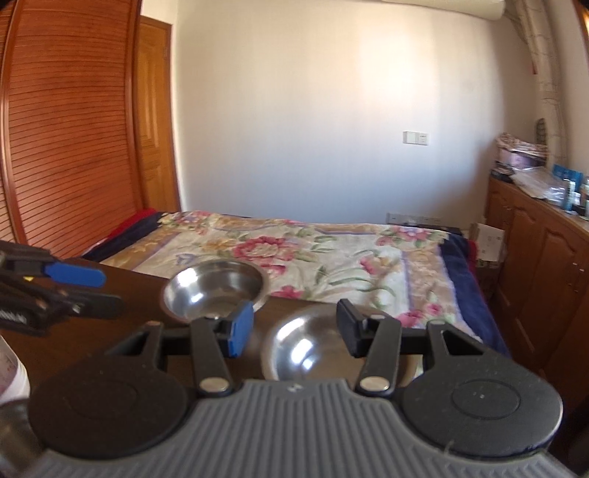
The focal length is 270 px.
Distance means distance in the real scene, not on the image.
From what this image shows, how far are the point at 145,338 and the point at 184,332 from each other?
1.5 centimetres

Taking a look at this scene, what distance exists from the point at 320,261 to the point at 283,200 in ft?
3.836

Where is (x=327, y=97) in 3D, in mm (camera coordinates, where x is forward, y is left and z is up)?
(1708, -215, 1003)

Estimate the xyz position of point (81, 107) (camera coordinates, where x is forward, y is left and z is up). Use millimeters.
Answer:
(767, 903, 561)

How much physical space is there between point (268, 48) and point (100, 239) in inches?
67.13

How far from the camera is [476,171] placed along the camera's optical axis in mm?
1596

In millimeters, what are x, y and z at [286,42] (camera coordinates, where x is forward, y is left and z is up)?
(1604, 71, 1450)

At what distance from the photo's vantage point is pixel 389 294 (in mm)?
780

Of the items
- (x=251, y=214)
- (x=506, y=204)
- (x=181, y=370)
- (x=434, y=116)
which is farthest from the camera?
(x=251, y=214)

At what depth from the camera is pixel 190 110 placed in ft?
6.517

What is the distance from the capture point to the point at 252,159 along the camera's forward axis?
2027 mm

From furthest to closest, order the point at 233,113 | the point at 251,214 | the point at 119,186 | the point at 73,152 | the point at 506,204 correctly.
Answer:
the point at 251,214, the point at 233,113, the point at 506,204, the point at 119,186, the point at 73,152

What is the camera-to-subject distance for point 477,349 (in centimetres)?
6.3

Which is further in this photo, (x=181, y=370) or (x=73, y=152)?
(x=73, y=152)

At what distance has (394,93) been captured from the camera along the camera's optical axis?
5.165 feet

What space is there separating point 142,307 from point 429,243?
1.055 metres

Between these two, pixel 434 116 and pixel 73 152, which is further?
pixel 434 116

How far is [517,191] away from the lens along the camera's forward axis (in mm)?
1169

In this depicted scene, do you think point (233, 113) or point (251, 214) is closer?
point (233, 113)

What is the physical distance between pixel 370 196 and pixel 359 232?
2.613 feet

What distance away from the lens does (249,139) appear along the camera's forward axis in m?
1.968

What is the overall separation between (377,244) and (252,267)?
846mm

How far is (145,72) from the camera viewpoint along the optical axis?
5.207 feet
